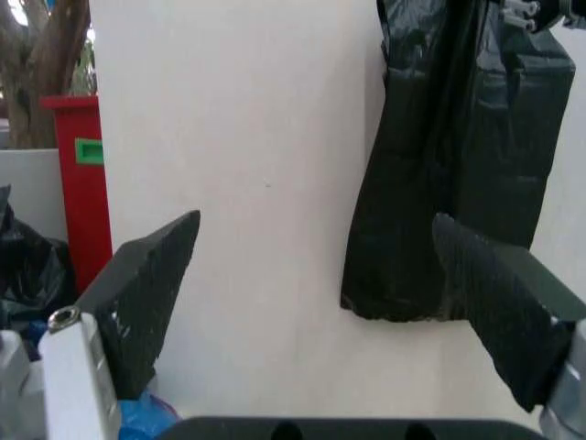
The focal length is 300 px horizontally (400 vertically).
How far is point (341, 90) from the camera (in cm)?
48.7
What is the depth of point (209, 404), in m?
0.610
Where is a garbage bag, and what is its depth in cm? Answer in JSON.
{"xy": [477, 86], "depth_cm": 43.2}
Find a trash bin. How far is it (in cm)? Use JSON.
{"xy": [78, 130], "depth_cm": 61.7}
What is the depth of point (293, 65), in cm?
47.5
